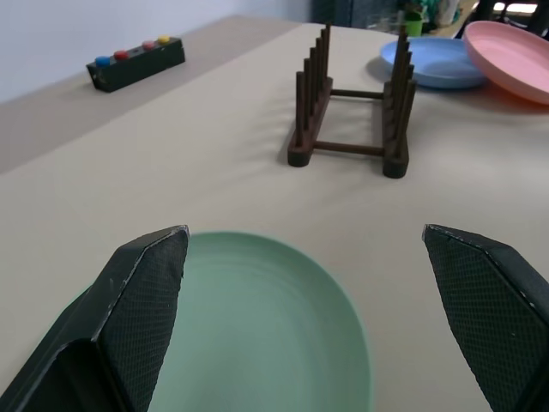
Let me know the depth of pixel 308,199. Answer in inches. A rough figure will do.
12 inches
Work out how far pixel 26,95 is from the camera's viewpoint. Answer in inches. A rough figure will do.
22 inches
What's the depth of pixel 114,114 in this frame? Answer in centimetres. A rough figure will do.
49 centimetres
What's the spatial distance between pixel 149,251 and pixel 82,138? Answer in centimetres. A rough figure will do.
43 centimetres
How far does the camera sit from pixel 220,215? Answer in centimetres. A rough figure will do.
30 centimetres
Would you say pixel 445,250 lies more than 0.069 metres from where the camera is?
Yes
